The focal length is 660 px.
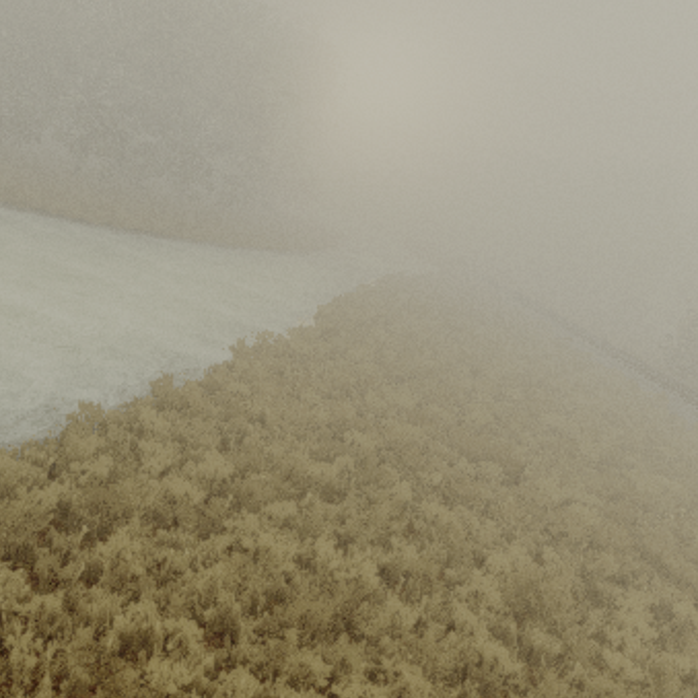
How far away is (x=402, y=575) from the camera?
9627 millimetres

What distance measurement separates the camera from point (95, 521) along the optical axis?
8.23 m

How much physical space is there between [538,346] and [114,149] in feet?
83.7

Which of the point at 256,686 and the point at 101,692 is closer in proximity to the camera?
the point at 101,692

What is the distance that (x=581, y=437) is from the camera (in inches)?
721

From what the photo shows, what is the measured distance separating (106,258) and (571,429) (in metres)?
17.0

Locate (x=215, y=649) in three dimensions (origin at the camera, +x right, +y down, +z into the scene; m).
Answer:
(-1.38, 3.00, 7.10)

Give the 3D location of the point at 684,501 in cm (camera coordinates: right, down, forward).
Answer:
(799, 351, 1664)

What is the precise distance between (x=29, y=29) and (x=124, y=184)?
1109 cm

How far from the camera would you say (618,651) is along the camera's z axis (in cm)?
935

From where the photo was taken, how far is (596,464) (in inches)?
687

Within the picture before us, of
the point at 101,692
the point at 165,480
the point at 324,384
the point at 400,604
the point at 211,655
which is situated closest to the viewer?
the point at 101,692

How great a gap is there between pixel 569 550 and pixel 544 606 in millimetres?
2392

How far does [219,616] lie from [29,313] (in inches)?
448

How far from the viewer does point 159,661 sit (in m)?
6.84

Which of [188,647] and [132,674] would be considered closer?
[132,674]

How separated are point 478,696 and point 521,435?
9662 millimetres

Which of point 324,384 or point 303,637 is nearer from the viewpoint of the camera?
point 303,637

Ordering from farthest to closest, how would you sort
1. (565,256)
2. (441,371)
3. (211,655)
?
(565,256)
(441,371)
(211,655)

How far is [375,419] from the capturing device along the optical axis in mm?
15005

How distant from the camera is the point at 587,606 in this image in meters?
10.7
